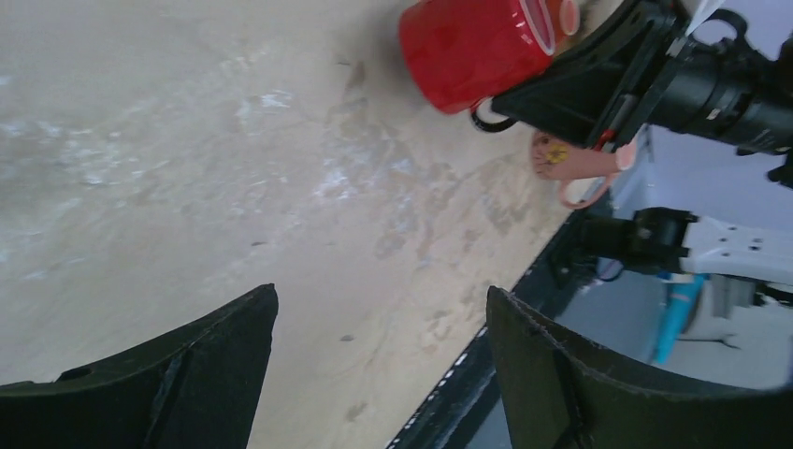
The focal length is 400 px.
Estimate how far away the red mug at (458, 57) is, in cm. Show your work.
Real size ≈ 10.2 cm
Edges: (403, 57), (552, 57)
Apparent size = 552 − 403 = 149 px
Depth = focal length × real size ÷ apparent size = 400 × 10.2 ÷ 149 = 27.4 cm
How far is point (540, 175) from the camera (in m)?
0.531
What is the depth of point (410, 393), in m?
0.431
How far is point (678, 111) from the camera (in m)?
0.272
